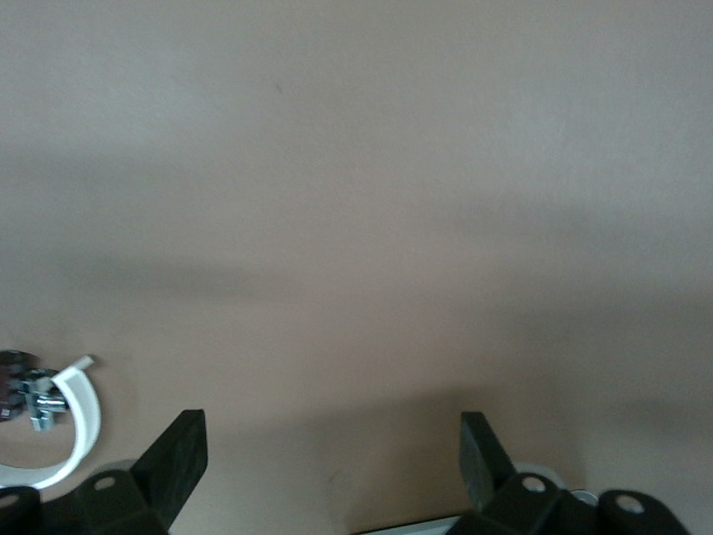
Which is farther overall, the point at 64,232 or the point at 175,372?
the point at 175,372

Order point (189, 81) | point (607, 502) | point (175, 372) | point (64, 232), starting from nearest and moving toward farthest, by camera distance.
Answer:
1. point (607, 502)
2. point (189, 81)
3. point (64, 232)
4. point (175, 372)

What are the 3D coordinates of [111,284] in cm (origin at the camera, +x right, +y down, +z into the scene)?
(-22.6, 1.1, 39.1)

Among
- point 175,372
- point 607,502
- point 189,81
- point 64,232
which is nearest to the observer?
point 607,502

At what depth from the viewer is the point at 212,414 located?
1.408 ft

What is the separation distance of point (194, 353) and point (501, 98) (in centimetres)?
35.8

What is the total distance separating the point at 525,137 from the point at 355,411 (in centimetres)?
29.9

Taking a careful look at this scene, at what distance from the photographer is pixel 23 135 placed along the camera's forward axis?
356 millimetres

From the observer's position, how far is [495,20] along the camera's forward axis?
1.111 ft

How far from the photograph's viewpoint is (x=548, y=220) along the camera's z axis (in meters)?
0.383

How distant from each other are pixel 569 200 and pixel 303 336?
270 mm

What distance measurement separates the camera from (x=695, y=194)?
379mm

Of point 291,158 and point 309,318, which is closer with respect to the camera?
point 291,158

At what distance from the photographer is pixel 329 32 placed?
13.34 inches

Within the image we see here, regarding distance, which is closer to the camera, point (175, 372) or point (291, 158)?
point (291, 158)

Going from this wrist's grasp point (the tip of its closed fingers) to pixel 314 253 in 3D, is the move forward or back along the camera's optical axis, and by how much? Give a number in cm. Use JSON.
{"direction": "forward", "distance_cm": 22.3}

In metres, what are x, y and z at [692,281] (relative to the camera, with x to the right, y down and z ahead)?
(0.312, 0.009, 0.401)

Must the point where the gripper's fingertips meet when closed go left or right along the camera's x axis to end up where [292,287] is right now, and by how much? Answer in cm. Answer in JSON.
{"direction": "left", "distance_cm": 5.1}

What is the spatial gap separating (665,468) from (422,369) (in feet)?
0.961

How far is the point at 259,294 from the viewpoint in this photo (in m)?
0.397

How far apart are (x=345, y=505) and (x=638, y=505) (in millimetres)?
427

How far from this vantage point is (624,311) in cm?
40.8

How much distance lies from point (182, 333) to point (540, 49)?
398 mm

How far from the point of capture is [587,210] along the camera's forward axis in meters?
0.381

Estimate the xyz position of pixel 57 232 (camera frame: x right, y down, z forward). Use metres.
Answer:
(-0.267, -0.035, 0.378)

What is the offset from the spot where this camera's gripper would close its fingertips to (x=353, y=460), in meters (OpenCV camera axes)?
(0.004, 0.134, 0.284)

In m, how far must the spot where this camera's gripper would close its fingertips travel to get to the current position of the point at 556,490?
0.085
